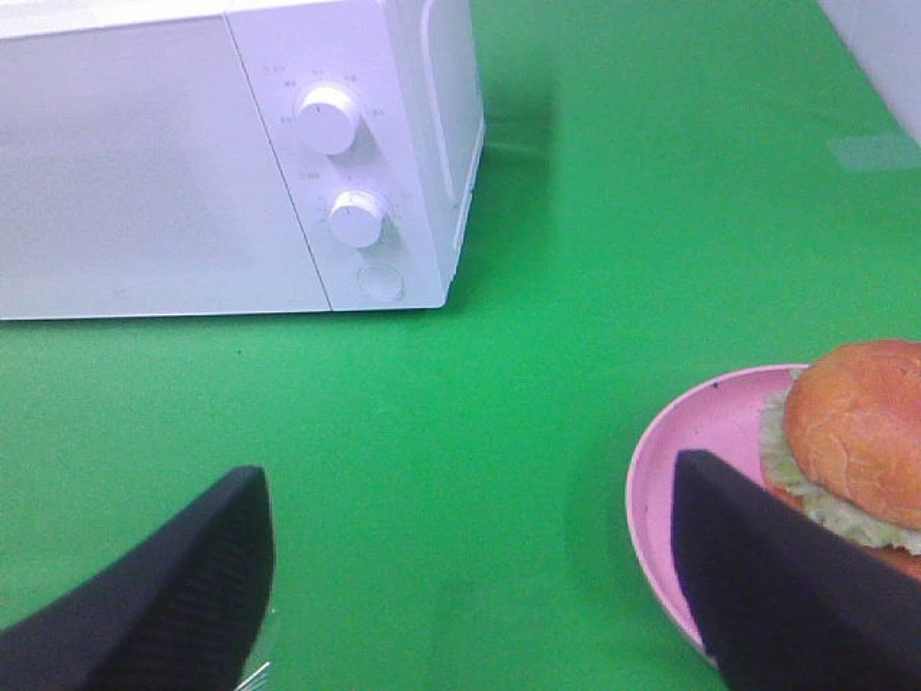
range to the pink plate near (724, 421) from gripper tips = 13.7 inches
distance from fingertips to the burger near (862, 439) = 10.4 inches
